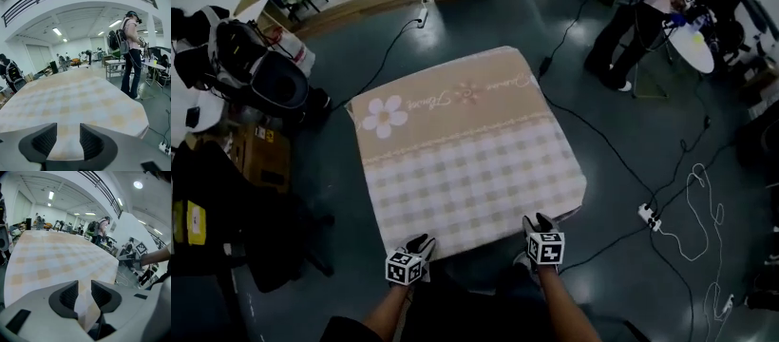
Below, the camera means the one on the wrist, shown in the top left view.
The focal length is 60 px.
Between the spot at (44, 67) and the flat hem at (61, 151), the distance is 510.0 centimetres.
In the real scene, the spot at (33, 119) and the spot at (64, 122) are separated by 12.2 centimetres, point to point.
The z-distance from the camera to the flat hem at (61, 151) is 9.4 centimetres.
